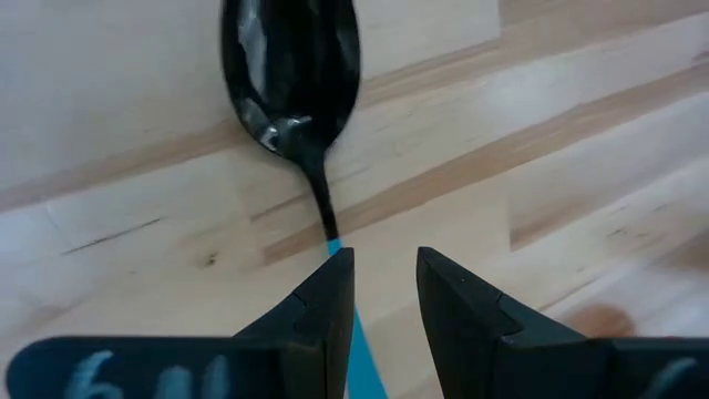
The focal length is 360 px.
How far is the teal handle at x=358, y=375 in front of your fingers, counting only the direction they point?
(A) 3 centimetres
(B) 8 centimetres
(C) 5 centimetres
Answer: A
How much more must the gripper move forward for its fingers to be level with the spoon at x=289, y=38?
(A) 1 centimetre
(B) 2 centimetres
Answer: B
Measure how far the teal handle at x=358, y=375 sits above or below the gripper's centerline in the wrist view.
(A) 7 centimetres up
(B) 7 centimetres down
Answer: B
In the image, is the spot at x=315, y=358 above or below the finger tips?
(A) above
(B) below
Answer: B
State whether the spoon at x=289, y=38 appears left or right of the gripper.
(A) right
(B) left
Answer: B
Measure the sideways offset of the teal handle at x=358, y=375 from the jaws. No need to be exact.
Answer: 1 centimetre to the left.
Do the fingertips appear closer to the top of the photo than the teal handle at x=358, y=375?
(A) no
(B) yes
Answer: B
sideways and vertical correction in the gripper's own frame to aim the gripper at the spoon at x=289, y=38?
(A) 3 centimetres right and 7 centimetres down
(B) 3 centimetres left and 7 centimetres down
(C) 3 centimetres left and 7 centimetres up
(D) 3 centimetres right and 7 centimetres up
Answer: C
